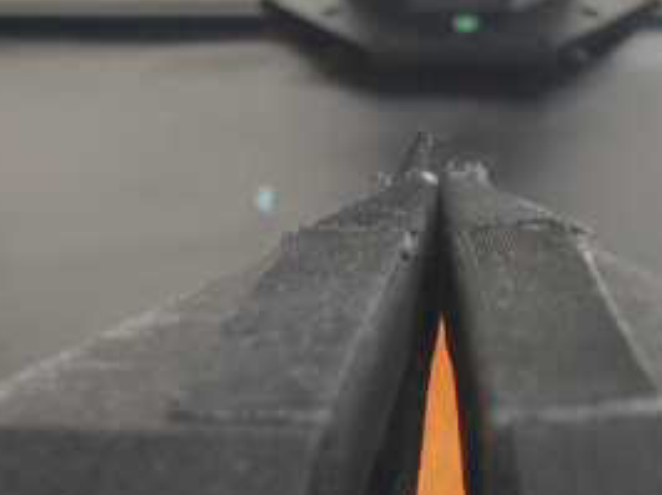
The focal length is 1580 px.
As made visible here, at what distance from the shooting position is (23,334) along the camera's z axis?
625 millimetres

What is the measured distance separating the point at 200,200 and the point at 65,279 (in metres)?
0.08

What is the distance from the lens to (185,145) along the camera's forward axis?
0.74m

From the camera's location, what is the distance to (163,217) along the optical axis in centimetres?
69.0

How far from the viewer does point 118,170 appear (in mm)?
724

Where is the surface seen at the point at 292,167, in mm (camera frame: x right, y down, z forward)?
(-17, -36, 721)

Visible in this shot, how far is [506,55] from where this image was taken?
0.78m

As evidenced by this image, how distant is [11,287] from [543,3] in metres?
0.31

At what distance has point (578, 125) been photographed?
74.4 cm

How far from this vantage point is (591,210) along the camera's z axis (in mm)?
682

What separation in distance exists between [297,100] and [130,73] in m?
0.09

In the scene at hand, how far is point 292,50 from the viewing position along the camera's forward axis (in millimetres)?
815

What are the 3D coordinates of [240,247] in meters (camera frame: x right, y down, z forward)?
(-0.038, 0.000, 0.668)

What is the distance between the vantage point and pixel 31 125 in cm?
76.0

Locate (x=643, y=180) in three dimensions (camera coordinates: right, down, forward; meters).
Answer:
(0.140, -0.030, 0.701)
